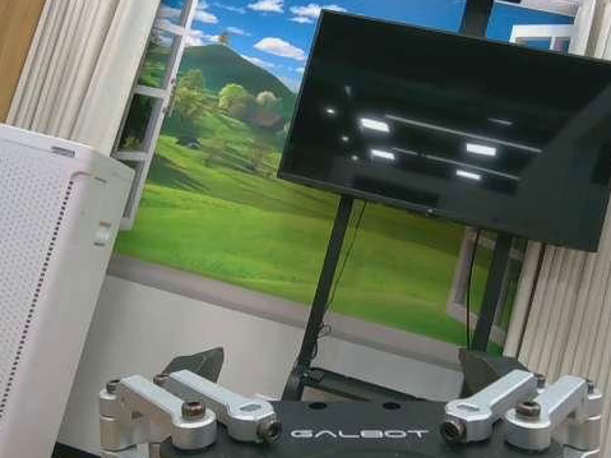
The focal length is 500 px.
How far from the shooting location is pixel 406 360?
1651mm

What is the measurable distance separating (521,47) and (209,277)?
1239 mm

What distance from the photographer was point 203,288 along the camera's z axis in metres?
1.77

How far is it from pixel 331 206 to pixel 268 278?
33.3 cm

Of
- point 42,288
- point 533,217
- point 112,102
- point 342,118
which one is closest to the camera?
point 42,288

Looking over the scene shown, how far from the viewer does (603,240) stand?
1.48 m

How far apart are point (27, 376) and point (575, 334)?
1.54 meters

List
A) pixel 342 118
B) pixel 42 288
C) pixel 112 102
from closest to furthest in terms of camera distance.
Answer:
pixel 42 288 < pixel 342 118 < pixel 112 102

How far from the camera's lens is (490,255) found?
65.15 inches

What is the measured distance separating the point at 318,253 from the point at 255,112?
1.826 ft

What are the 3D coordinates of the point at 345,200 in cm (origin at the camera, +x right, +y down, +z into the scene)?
(12.8, -8.8, 161.6)

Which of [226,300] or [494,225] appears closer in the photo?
[494,225]

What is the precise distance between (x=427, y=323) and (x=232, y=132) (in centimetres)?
96.0

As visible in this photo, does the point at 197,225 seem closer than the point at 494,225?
No

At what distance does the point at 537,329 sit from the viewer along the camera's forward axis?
1477 mm

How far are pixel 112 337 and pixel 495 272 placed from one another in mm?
1327

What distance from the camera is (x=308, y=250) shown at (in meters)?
1.74

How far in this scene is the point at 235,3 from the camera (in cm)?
188.1

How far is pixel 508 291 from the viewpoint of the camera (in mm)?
1595

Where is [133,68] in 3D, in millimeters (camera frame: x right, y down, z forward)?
(-606, -565, 1789)

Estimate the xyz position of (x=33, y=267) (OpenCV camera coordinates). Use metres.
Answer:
(-0.697, 0.099, 1.291)

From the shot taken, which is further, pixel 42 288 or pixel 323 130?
pixel 323 130

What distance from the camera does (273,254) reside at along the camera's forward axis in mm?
1751
